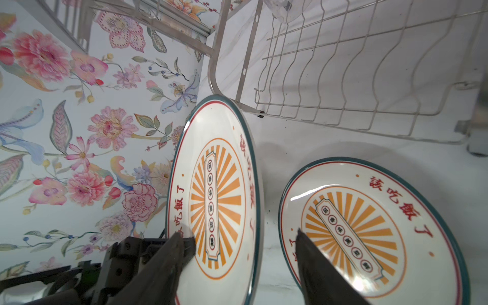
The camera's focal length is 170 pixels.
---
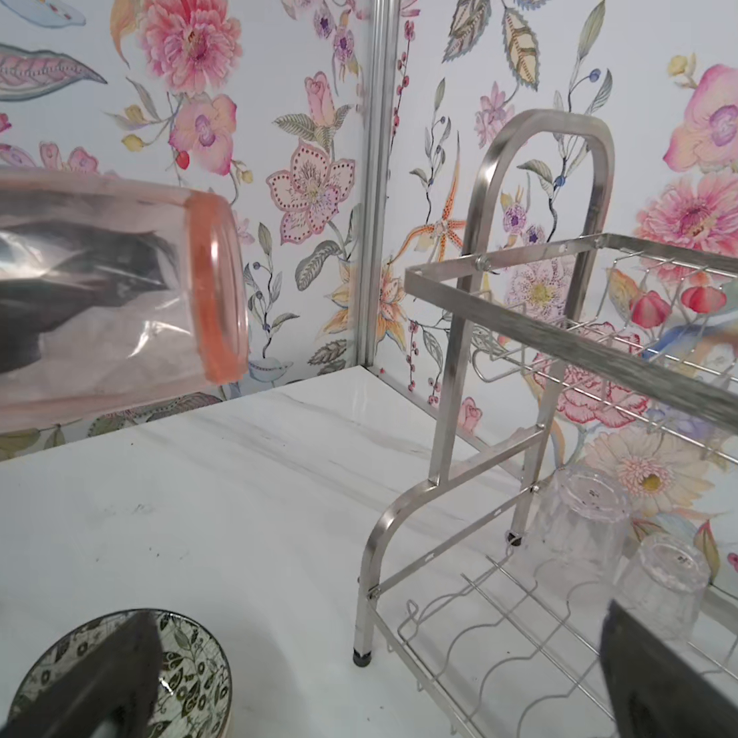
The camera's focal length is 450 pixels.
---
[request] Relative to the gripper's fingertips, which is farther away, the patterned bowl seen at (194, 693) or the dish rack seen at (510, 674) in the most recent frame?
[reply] the dish rack
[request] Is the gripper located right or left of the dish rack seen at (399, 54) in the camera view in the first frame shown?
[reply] left
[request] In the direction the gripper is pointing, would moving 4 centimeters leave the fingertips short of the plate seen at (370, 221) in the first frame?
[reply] yes
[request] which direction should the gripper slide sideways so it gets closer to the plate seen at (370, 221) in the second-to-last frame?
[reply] right
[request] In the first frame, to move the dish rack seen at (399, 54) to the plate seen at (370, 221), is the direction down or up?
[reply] down
